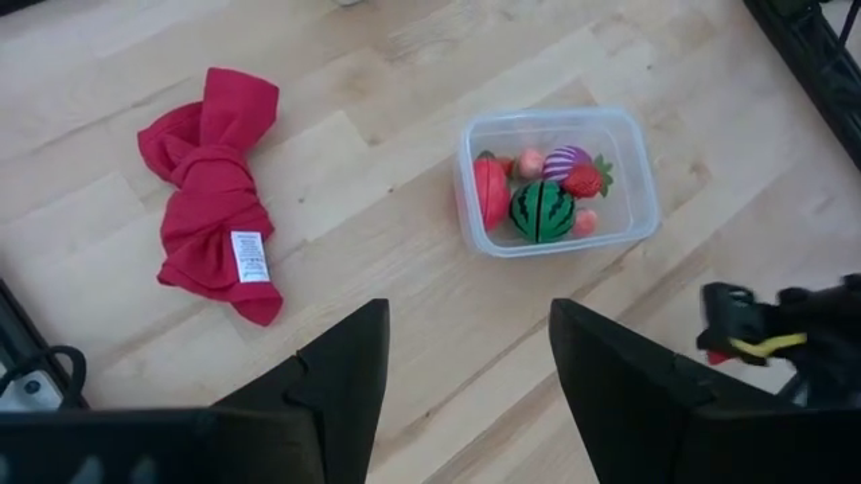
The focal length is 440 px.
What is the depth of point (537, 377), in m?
0.42
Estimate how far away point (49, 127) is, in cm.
36.2
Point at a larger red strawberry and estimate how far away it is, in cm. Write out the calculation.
Pixel: (584, 182)
Edges: (571, 171), (598, 192)
Apparent size = sqrt((598 - 571)^2 + (192 - 171)^2) = 34 px
True size: about 3.2 cm
Depth = focal length * true size / apparent size = 440 * 3.2 / 34 = 41.4 cm
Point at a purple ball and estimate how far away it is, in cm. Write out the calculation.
Pixel: (567, 156)
Edges: (544, 174), (583, 150)
Apparent size = sqrt((583 - 544)^2 + (174 - 150)^2) = 46 px
True size: about 4.7 cm
Depth = focal length * true size / apparent size = 440 * 4.7 / 46 = 45.0 cm
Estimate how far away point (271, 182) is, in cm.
39.6
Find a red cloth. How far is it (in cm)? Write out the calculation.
Pixel: (195, 143)
Edges: (207, 73), (212, 299)
Apparent size = sqrt((212 - 207)^2 + (299 - 73)^2) = 226 px
True size: about 18.3 cm
Depth = focal length * true size / apparent size = 440 * 18.3 / 226 = 35.6 cm
